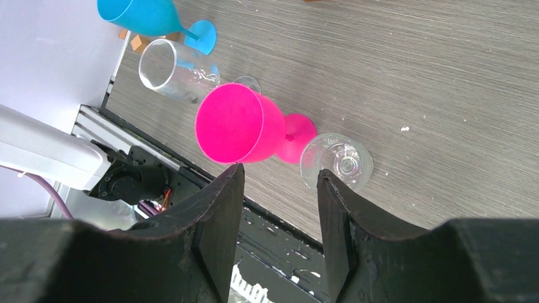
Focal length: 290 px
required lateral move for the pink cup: left
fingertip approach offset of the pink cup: 15.5 centimeters
